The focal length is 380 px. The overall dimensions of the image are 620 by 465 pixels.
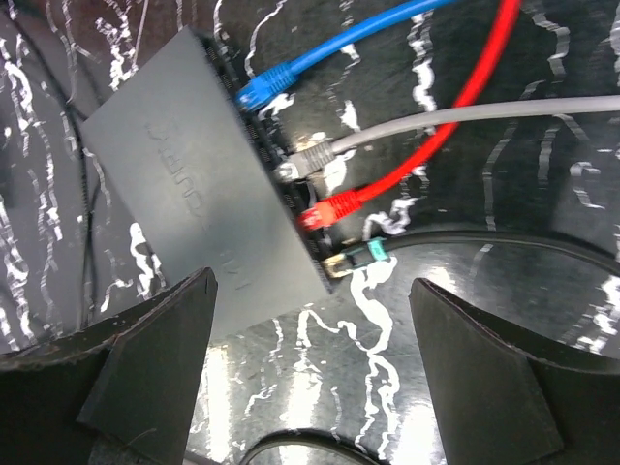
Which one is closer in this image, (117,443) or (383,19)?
(117,443)

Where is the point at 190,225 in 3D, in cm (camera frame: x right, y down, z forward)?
(-7.3, -0.7, 22.4)

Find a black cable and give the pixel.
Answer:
(319, 446)

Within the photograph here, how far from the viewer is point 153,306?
4.20 inches

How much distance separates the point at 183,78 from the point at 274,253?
0.104 metres

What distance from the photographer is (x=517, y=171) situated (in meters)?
0.178

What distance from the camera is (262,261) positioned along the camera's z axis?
8.41 inches

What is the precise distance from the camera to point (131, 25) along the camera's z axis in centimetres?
22.9

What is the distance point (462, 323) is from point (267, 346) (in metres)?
0.187

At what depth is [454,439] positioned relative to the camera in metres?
0.102

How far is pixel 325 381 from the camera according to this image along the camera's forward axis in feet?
0.830

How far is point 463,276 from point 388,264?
40 mm

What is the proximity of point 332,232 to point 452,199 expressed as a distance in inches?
2.68

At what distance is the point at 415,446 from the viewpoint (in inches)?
9.54

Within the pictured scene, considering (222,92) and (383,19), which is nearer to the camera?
(383,19)

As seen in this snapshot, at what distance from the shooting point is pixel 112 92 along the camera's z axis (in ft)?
0.813

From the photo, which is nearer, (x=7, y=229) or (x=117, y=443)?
(x=117, y=443)

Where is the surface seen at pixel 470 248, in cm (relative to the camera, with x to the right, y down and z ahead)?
(8.1, 0.6, 19.5)
